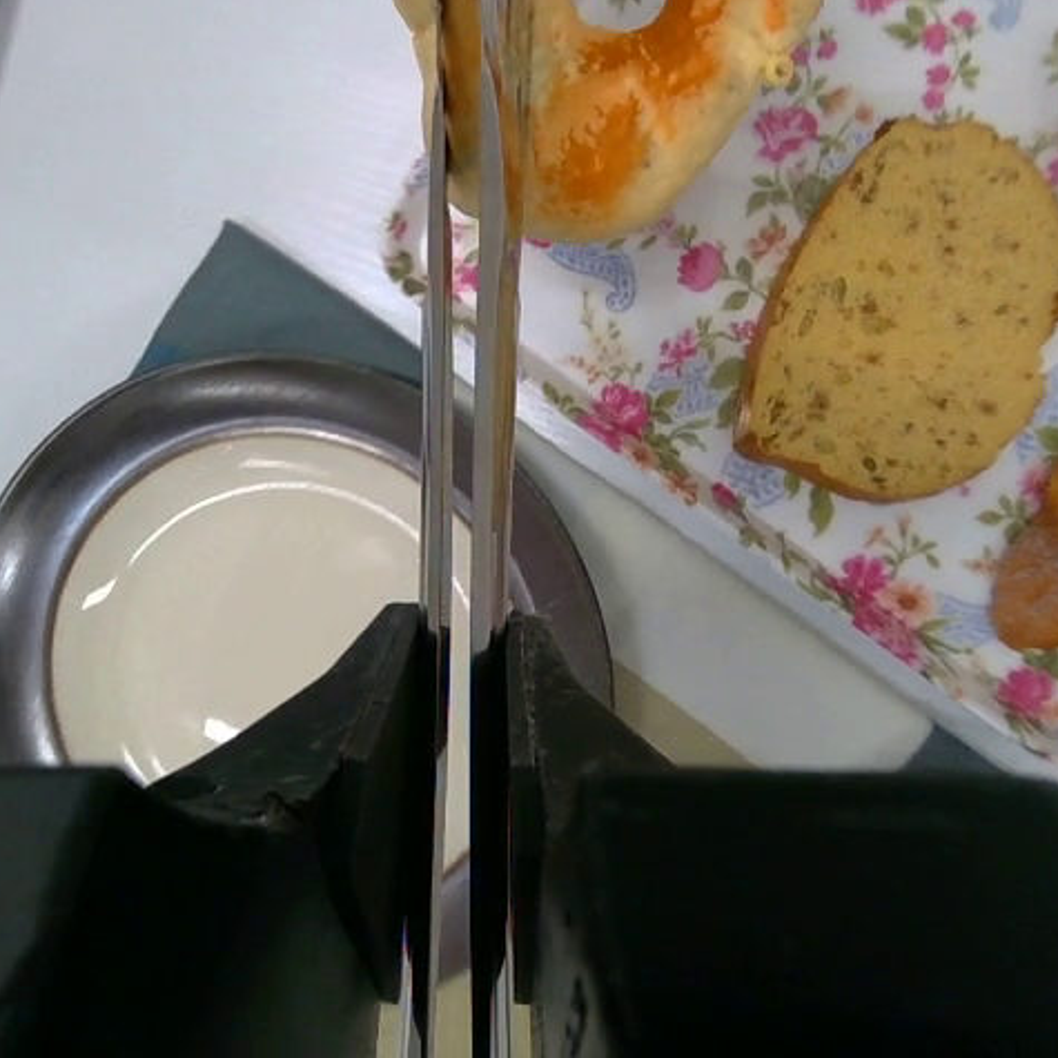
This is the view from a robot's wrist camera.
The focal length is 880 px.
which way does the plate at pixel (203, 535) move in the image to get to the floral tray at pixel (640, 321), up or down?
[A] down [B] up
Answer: [B] up
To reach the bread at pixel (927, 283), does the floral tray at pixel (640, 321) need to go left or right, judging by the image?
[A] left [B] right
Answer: [B] right
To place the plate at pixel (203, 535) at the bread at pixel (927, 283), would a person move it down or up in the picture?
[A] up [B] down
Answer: [A] up
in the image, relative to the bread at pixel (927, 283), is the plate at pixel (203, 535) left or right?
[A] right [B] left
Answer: [B] left
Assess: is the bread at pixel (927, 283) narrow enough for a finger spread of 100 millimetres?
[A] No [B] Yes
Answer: [B] Yes
